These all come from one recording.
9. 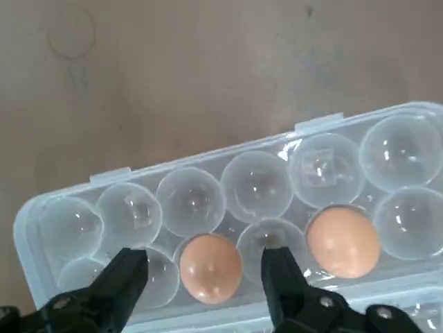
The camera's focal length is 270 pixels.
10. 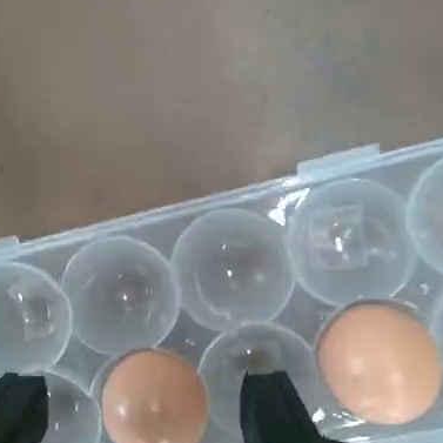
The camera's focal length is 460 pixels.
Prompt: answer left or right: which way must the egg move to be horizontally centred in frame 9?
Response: left

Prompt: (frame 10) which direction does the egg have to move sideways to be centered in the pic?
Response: left

